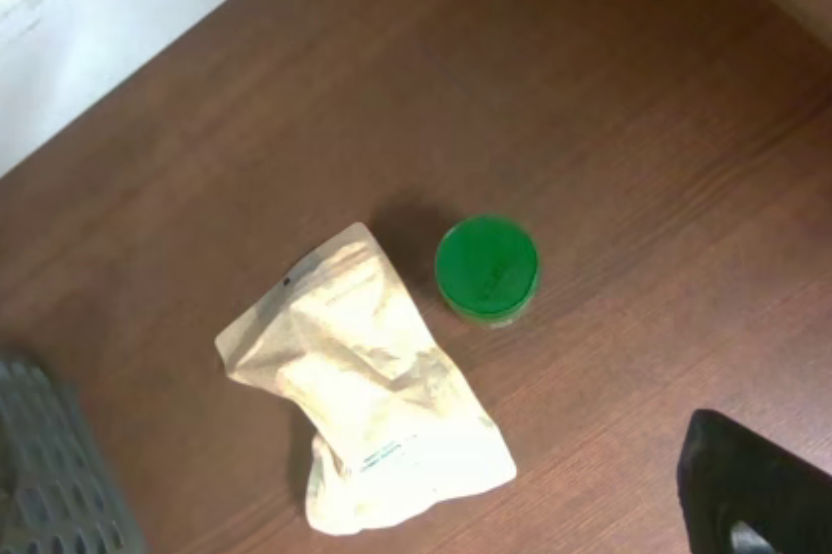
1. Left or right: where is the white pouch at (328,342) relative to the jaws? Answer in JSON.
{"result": "left"}
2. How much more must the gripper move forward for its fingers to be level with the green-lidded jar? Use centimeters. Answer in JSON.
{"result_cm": 29.6}
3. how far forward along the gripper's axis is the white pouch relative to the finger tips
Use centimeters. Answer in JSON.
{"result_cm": 31.6}
